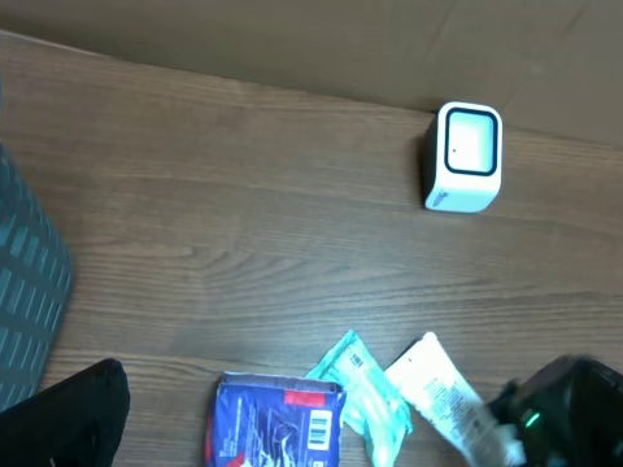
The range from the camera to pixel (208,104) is 577mm.
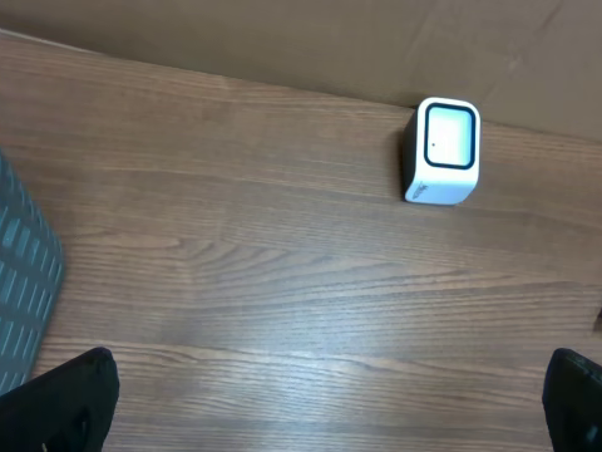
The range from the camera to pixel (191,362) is 447mm.
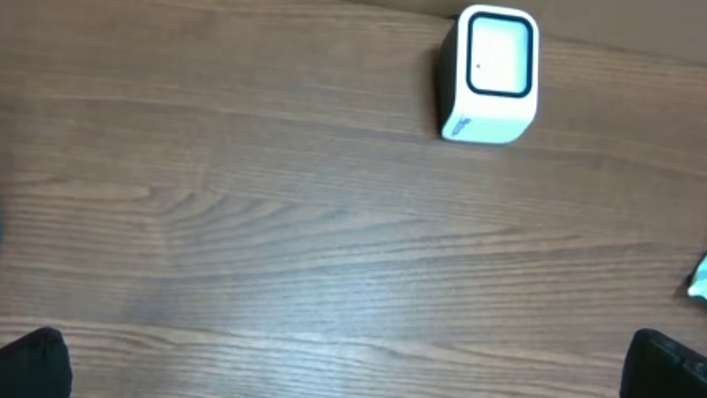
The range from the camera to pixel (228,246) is 482mm.
